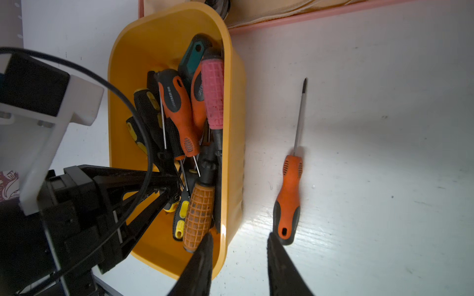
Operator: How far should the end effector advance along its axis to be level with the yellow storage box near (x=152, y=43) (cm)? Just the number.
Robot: 16.8
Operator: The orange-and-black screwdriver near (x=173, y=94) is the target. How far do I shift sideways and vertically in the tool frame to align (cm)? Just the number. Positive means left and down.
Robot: +6.7, -5.7
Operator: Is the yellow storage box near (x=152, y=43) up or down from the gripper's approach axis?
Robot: up
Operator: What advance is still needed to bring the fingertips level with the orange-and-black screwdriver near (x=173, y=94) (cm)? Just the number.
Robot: 11.2
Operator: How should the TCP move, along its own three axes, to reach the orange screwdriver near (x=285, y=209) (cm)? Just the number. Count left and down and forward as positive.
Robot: -4.5, +3.3, +5.5
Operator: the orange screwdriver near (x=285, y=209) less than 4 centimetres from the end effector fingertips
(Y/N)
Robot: N.
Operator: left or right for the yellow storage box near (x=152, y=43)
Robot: left
